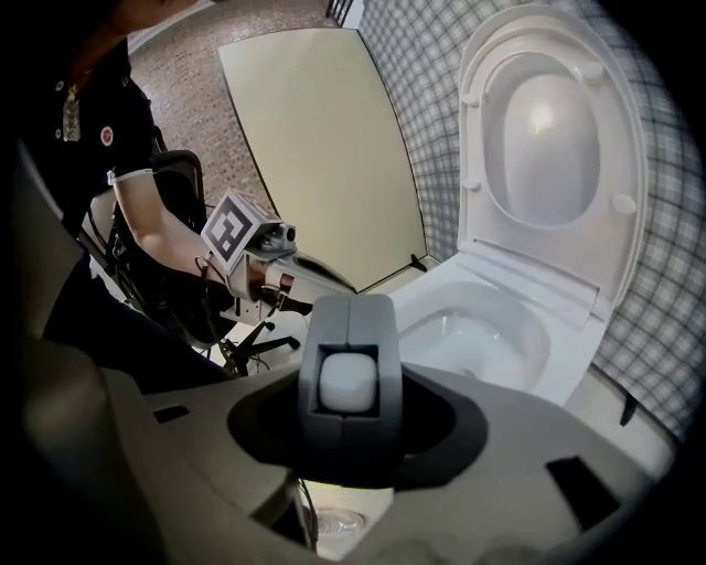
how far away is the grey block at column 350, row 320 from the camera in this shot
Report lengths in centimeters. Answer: 9.2 centimeters
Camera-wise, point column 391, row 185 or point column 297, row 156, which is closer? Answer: point column 297, row 156
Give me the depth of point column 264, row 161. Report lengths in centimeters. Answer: 67.4 centimeters
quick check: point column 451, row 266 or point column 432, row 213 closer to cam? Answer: point column 451, row 266
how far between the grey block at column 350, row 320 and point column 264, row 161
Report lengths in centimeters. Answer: 96.6 centimeters
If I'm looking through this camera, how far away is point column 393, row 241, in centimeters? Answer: 111.7 centimeters
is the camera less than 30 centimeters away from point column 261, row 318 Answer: yes
